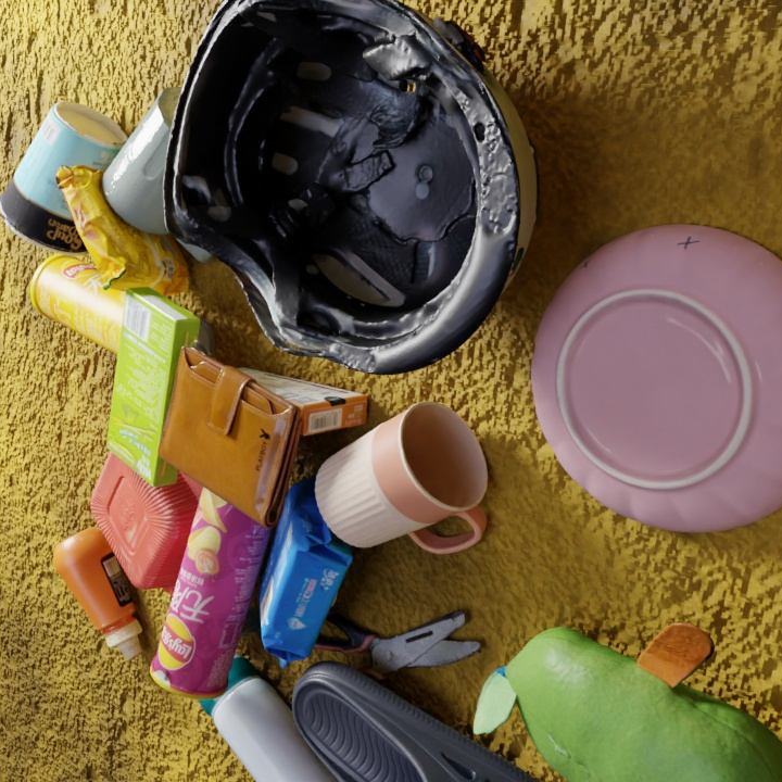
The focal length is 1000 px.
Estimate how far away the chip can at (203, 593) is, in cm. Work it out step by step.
Edges: (238, 508), (183, 695)
Actual size across the line of sight ≈ 17.0 cm
Size in pixels = √((238 − 183)² + (695 − 508)²) = 195 px
Distance = focal length × actual size / size in pixels = 1000 × 17.0 / 195 = 87.2 cm
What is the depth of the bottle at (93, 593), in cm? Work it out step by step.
Edges: (69, 536), (138, 654)
Actual size across the line of sight ≈ 15.1 cm
Size in pixels = √((138 − 69)² + (654 − 536)²) = 137 px
Distance = focal length × actual size / size in pixels = 1000 × 15.1 / 137 = 110.2 cm
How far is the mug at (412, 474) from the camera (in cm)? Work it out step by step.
Edges: (326, 524), (476, 437)
Actual size across the line of sight ≈ 13.0 cm
Size in pixels = √((476 − 326)² + (524 − 437)²) = 173 px
Distance = focal length × actual size / size in pixels = 1000 × 13.0 / 173 = 75.1 cm
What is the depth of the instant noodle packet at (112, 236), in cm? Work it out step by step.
Edges: (58, 169), (188, 289)
Actual size across the line of sight ≈ 16.2 cm
Size in pixels = √((188 − 58)² + (289 − 169)²) = 177 px
Distance = focal length × actual size / size in pixels = 1000 × 16.2 / 177 = 91.5 cm
